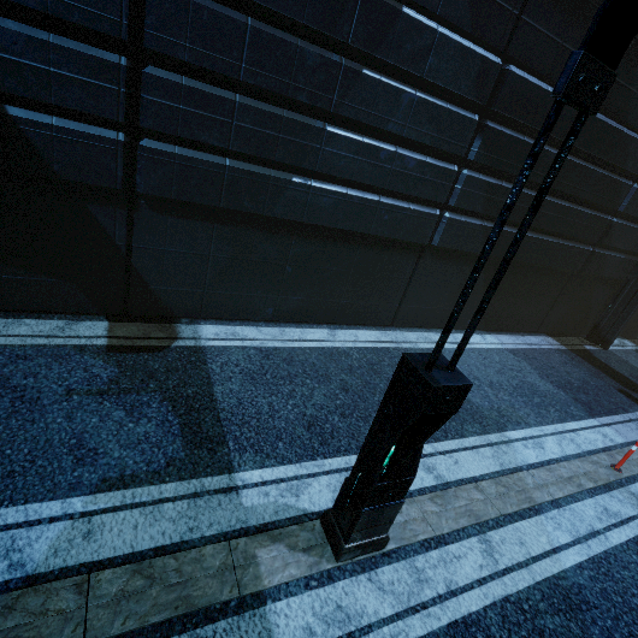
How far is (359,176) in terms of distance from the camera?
23.4 feet

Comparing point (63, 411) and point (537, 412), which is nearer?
point (63, 411)

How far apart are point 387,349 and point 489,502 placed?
155 inches

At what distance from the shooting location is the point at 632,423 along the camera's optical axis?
349 inches

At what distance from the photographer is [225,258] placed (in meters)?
7.23

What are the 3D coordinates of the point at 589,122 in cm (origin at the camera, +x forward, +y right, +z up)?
(846, 606, 440)

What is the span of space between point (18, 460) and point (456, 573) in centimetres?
509

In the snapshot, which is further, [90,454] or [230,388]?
[230,388]

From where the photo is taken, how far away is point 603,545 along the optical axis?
5.36 m

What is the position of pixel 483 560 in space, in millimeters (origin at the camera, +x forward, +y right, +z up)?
(4661, 2042, -2989)

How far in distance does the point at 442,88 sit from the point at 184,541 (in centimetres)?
789

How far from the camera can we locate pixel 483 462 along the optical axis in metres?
6.25

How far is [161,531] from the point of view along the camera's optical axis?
4.02 m

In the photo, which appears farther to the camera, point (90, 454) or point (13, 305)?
point (13, 305)

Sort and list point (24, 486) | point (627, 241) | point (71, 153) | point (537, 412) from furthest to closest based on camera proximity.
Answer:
1. point (627, 241)
2. point (537, 412)
3. point (71, 153)
4. point (24, 486)

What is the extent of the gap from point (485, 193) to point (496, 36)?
281cm

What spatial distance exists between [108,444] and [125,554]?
1.40 metres

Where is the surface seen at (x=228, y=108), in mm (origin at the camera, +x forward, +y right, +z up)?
(5812, -1336, 3116)

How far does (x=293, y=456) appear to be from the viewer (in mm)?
5316

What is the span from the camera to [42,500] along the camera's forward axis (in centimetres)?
399

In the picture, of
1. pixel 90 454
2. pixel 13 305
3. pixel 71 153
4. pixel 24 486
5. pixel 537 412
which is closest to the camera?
pixel 24 486

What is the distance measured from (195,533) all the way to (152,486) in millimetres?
756

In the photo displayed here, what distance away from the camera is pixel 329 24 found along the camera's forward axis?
5.72 meters
